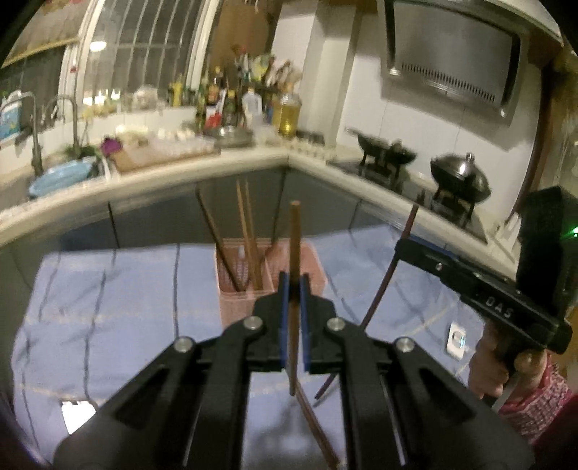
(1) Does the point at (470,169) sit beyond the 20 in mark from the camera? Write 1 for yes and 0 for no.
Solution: 1
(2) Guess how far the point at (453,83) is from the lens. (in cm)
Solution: 67.2 cm
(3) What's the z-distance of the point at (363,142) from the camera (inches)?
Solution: 35.7 in
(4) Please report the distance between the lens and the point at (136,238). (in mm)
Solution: 559 mm
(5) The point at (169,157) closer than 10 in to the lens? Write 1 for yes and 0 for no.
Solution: 0
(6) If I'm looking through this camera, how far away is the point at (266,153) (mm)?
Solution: 905 mm
